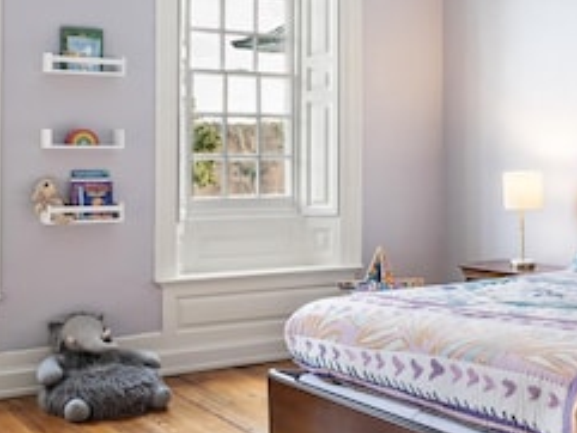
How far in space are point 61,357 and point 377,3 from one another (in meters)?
2.76

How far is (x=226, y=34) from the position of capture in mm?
5600

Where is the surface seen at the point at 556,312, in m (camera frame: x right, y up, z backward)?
(0.92, -0.32, -3.39)

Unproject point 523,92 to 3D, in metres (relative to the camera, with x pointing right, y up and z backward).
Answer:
(1.33, 0.71, -5.50)

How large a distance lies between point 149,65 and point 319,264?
1.63 meters

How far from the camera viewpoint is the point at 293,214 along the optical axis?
5.85 m

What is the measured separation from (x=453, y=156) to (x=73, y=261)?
248 centimetres

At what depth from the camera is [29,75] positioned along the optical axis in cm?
466

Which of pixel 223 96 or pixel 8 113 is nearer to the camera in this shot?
pixel 8 113

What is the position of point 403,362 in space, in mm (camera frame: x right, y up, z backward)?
(365, -460, -3166)

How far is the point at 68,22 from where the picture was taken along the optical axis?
4.74 metres

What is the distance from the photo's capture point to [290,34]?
19.1ft

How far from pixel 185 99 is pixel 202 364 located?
1445 mm

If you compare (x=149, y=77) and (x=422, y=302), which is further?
(x=149, y=77)

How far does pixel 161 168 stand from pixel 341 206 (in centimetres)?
119

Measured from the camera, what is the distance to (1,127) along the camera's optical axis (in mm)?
4592

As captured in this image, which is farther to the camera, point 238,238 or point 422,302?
point 238,238

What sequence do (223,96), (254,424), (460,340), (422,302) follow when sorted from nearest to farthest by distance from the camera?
(460,340)
(422,302)
(254,424)
(223,96)

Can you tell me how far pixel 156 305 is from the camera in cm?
514

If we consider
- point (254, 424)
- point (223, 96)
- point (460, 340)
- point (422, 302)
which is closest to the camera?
point (460, 340)

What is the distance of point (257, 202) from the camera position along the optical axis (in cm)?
574

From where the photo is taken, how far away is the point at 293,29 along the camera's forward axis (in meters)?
5.83

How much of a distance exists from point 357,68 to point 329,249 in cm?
110
